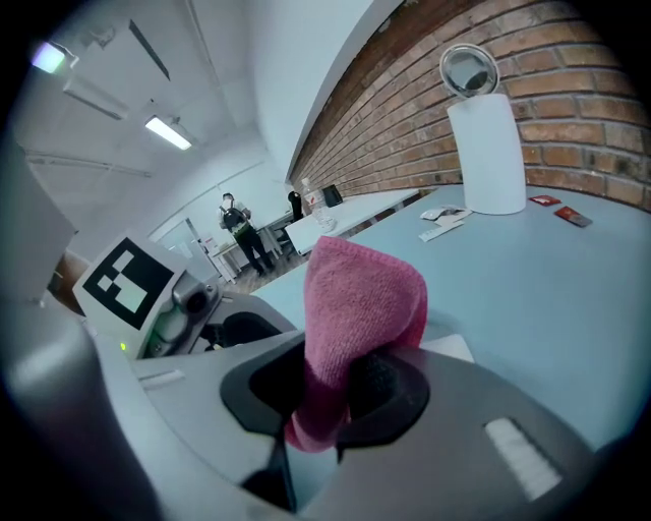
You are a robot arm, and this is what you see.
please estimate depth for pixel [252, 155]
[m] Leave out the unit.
2.920
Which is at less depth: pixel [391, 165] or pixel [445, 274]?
pixel [445, 274]
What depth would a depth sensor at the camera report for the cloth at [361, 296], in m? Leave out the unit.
0.081
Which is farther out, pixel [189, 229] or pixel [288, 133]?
pixel [189, 229]
